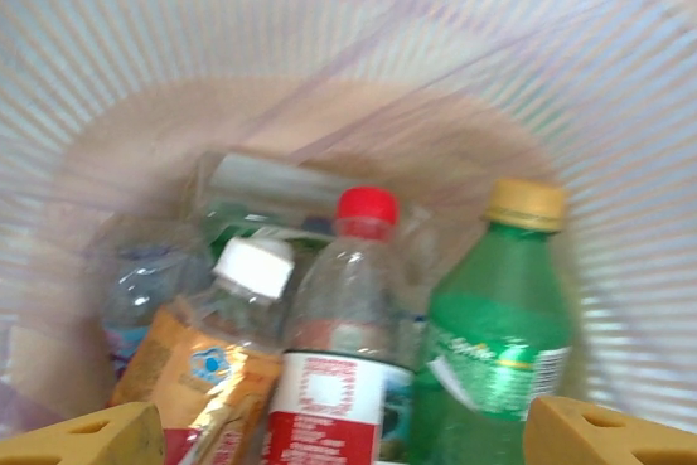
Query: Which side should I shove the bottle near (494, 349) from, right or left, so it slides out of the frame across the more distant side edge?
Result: right
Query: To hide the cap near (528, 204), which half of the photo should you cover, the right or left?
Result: right
